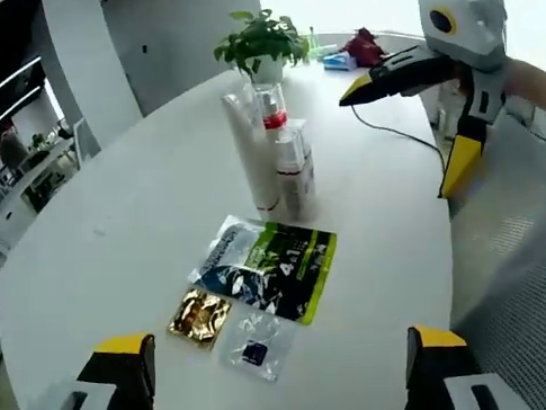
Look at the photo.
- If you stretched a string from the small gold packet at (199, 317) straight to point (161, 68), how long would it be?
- ~129.7 in
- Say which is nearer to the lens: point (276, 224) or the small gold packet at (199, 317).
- the small gold packet at (199, 317)
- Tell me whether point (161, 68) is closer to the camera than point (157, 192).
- nope
